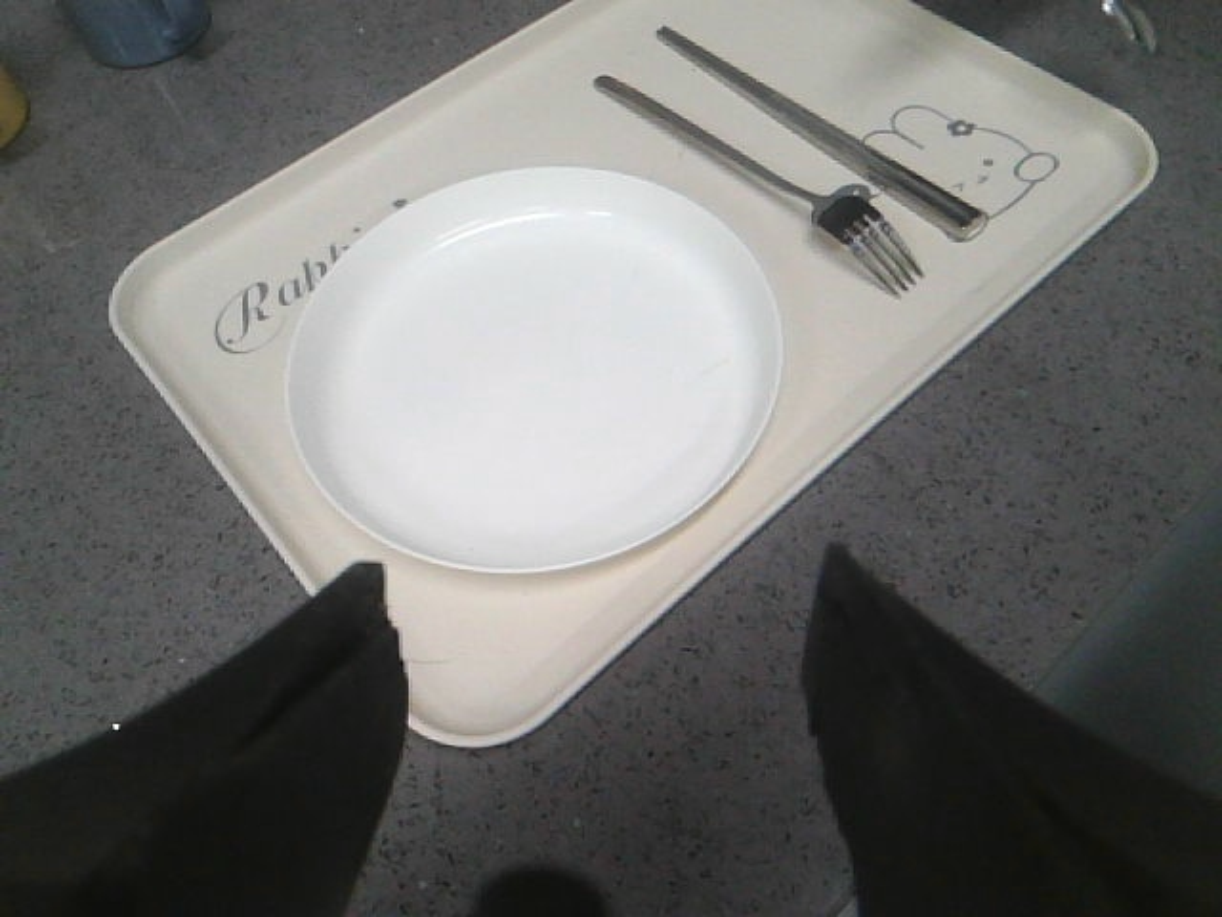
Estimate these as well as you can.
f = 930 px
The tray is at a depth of 30.4 cm.
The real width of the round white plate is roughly 18.2 cm.
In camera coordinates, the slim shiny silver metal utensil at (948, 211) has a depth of 38.8 cm.
